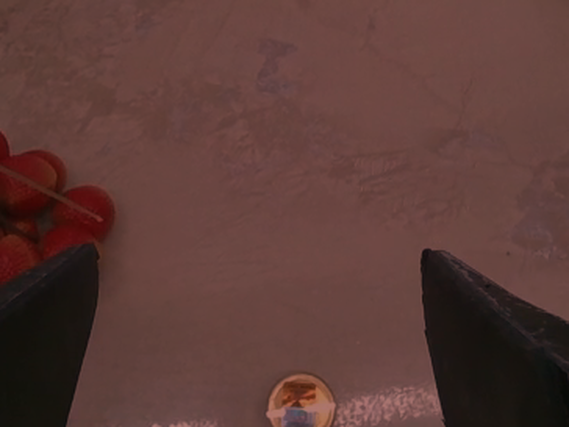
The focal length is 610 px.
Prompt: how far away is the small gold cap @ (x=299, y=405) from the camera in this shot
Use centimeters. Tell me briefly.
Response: About 33.5 centimeters from the camera.

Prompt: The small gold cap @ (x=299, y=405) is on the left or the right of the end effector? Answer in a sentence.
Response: I'd say right.

